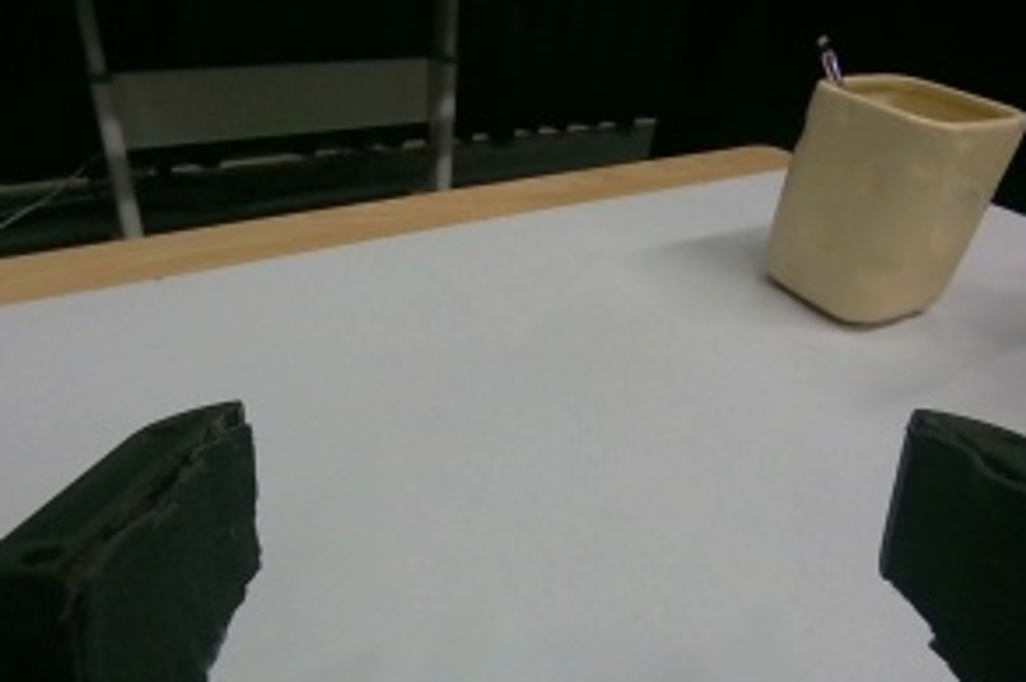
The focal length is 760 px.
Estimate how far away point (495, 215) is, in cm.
54.4
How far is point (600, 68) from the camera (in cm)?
250.2
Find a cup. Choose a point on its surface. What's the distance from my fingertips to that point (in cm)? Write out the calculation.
Where the fingertips would meet: pixel (565, 470), depth ≈ 11.4 cm
Cup: pixel (905, 148), depth ≈ 35.4 cm
Forward = object depth − fingertip depth = 35.4 − 11.4 = 24.0 cm
Right of the fingertips ≈ 18.0 cm
Down from the fingertips ≈ -13.5 cm
Total distance = √(forward² + right² + down²) = √(24.0² + 18.0² + (-13.5)²) = 32.9 cm
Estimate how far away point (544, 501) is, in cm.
28.2
